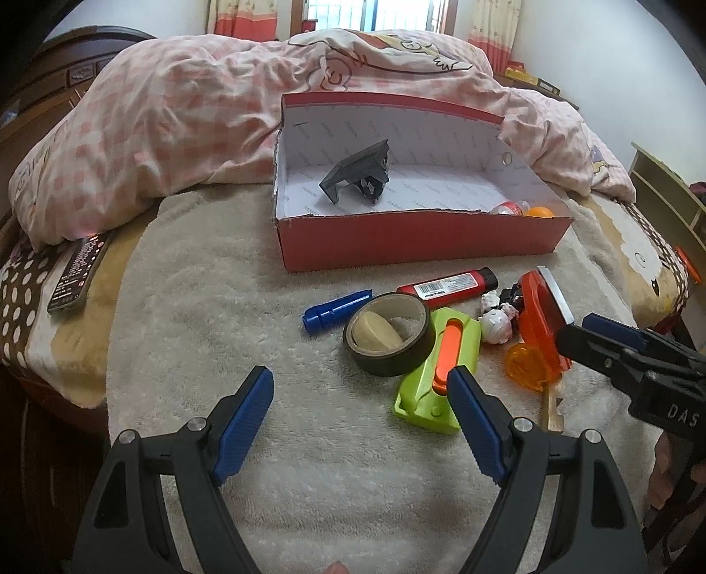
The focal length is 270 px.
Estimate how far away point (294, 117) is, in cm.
23.2
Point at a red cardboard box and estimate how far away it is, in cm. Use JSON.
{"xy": [452, 170], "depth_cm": 31.5}
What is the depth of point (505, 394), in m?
0.138
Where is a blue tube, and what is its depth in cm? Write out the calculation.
Location: (320, 317)
Edges: (303, 324), (372, 296)
Apparent size = sqrt((372 - 303)^2 + (324 - 296)^2) = 74 px
Physical size ≈ 4.7 cm
Distance from the camera = focal length * physical size / apparent size = 270 * 4.7 / 74 = 17.1 cm
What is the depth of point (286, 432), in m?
0.120
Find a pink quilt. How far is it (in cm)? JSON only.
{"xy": [180, 112], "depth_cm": 20.1}
